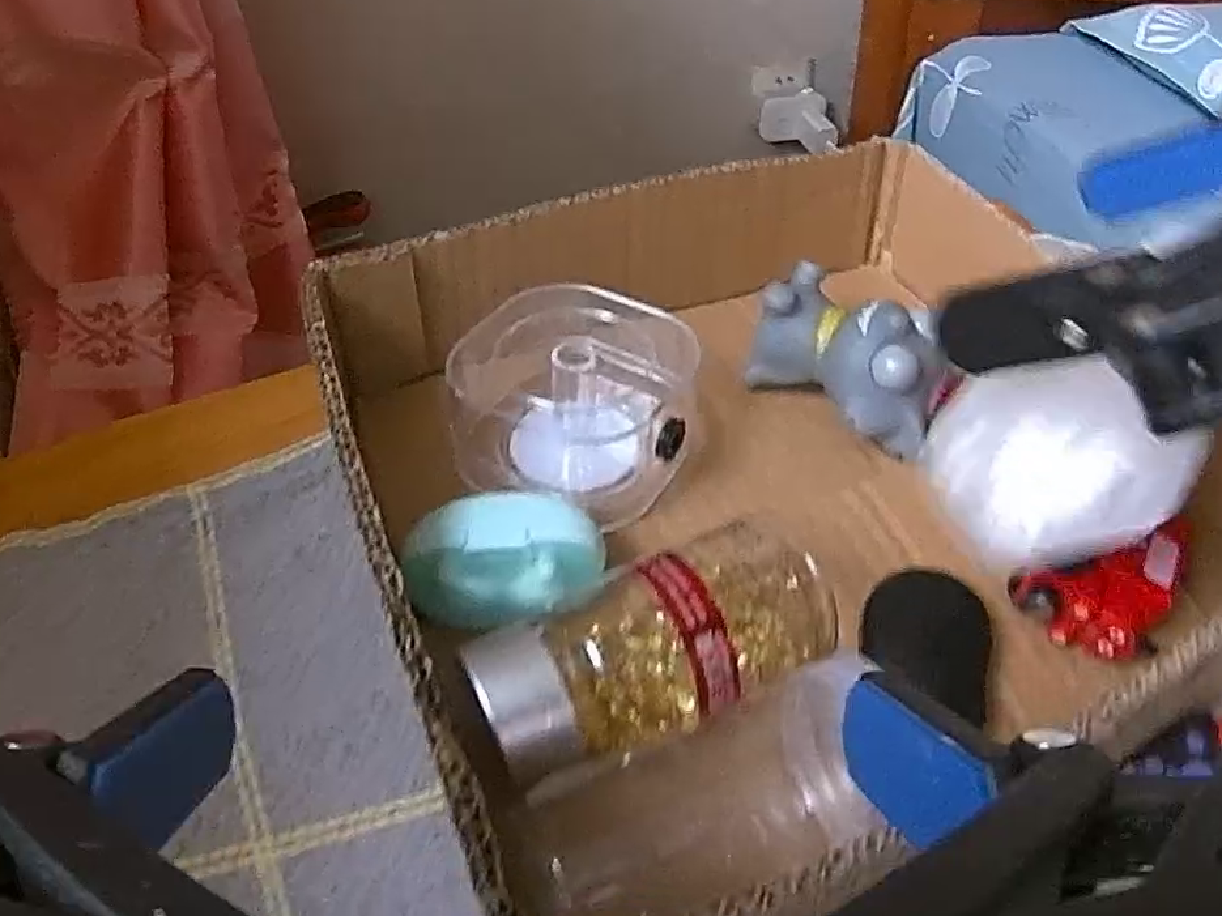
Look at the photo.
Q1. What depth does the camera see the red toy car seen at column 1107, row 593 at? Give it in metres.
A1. 0.251 metres

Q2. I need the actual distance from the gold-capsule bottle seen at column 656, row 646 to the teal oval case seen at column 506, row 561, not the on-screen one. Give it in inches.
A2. 2.2 inches

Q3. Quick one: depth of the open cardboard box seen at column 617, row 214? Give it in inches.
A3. 13.8 inches

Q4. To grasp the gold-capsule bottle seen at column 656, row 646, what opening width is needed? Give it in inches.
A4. 1.7 inches

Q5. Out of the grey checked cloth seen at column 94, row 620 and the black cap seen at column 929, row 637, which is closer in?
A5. The black cap

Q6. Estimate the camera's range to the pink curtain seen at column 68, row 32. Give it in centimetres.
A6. 53.8 centimetres

